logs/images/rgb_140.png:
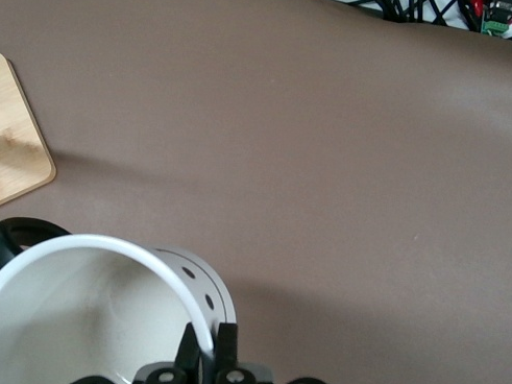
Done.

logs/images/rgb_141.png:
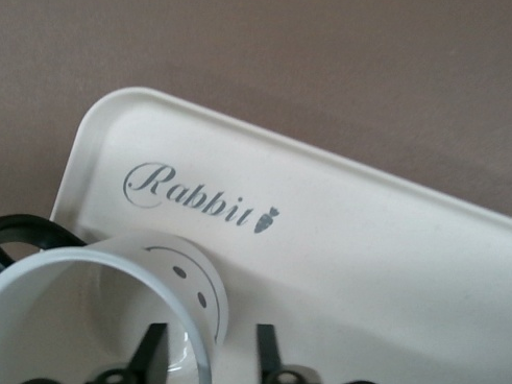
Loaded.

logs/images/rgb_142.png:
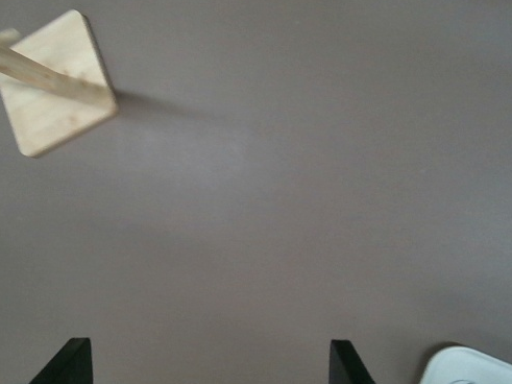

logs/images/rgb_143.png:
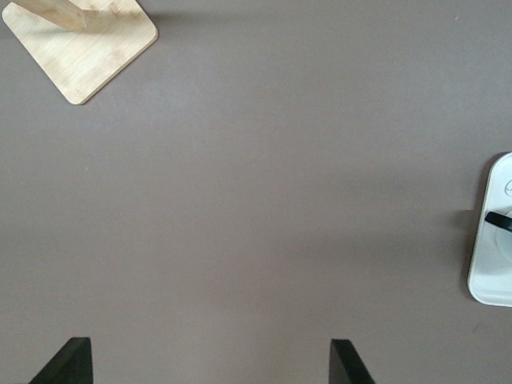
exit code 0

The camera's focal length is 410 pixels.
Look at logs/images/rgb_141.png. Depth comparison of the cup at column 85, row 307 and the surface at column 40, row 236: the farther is the cup at column 85, row 307.
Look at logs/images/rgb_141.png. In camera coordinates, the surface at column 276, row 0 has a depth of 0.217m.
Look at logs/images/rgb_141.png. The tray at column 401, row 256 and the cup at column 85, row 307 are 0.175m apart.
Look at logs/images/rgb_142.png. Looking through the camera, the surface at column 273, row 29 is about 0.505m away.
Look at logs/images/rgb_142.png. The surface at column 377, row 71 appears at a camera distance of 0.477m.
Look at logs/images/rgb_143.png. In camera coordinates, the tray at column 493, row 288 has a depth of 0.593m.
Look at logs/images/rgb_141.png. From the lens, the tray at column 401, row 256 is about 0.214m away.
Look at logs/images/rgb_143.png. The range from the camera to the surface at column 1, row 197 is 0.593m.
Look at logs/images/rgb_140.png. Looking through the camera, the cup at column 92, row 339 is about 0.195m away.
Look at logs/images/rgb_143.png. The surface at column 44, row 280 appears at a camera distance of 0.612m.
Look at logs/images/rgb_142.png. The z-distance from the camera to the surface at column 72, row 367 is 0.128m.
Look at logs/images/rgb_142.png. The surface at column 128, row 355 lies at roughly 0.523m from the camera.
